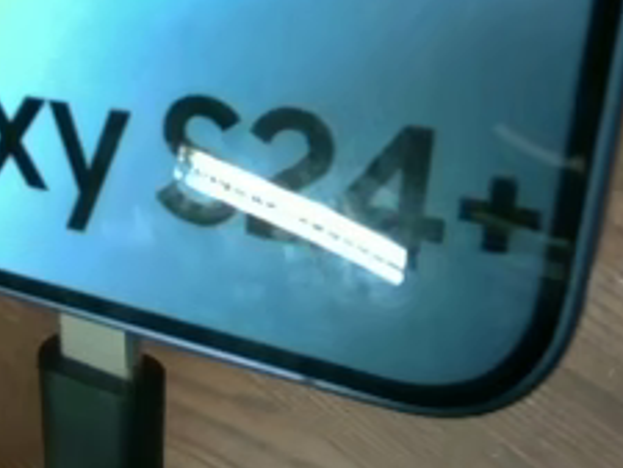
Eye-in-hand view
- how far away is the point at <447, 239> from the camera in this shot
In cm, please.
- 6.3 centimeters.
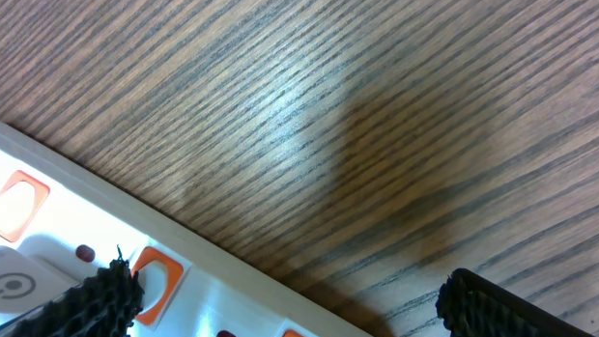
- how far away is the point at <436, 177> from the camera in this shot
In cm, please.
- 10.5 centimeters.
